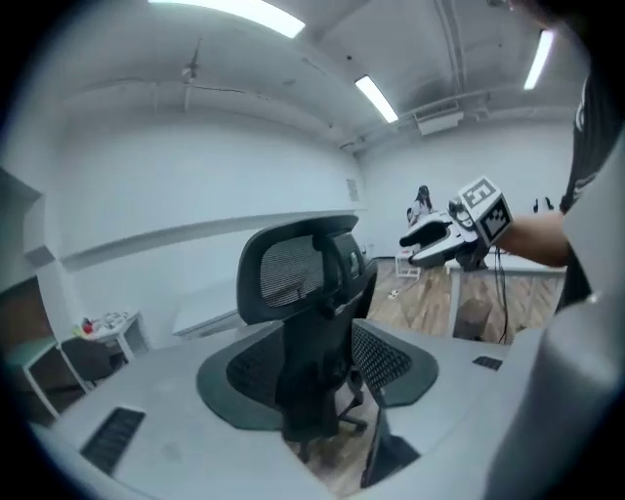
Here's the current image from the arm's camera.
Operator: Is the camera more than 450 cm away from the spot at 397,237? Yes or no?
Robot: No
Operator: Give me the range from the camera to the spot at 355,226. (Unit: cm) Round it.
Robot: Approximately 346 cm.
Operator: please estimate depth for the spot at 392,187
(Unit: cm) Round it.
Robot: About 326 cm.
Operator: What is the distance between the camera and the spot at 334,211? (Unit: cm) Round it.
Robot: It's 288 cm away.
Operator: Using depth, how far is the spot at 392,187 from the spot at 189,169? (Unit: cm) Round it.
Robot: Looks like 394 cm.
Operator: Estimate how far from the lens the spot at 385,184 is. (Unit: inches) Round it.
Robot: Looks like 132 in.
